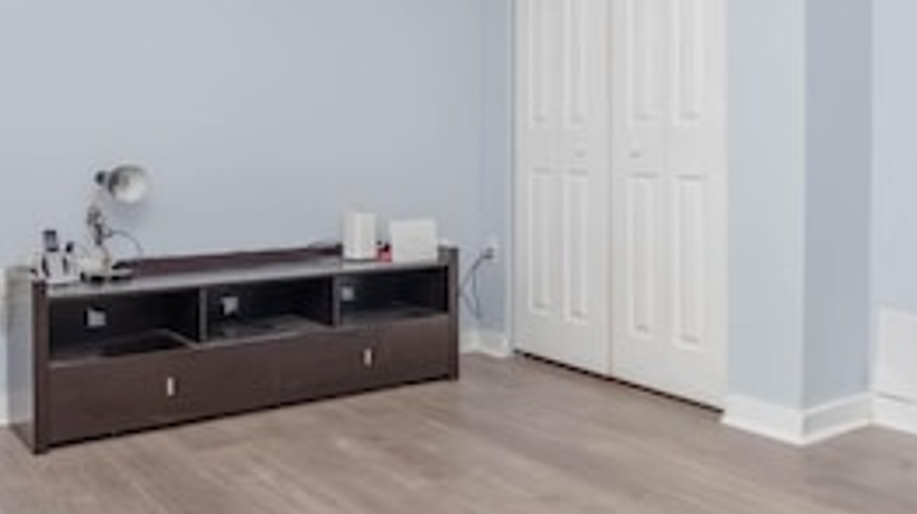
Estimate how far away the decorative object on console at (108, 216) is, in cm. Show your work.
Opposite edges: (122, 163), (107, 277)
Physical span ≈ 40.0 cm
Span in the image = sqrt((122 - 107)^2 + (277 - 163)^2) = 115 px
Focal length ≈ 990 px
Depth = focal length * physical span / span in the image = 990 * 40.0 / 115 = 344.3 cm
